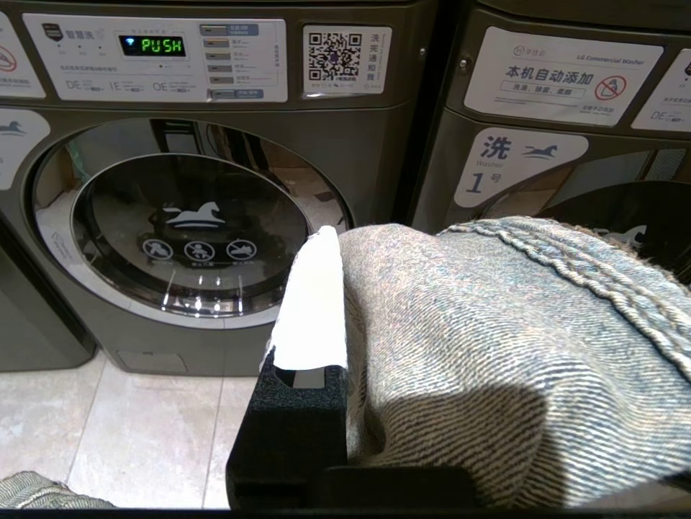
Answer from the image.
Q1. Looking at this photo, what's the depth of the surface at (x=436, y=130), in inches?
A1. 26.1

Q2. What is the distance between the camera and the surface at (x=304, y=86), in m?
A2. 0.575

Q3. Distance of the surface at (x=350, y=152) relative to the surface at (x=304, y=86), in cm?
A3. 12.7

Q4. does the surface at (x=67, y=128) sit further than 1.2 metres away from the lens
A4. No.

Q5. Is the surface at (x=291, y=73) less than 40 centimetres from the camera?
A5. No.

